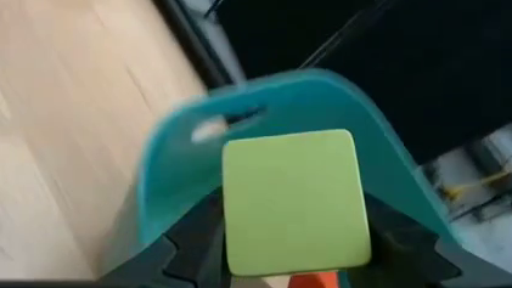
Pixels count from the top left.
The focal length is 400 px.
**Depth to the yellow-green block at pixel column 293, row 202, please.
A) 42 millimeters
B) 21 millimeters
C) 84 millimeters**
C) 84 millimeters

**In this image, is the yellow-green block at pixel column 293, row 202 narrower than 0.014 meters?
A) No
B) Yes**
A) No

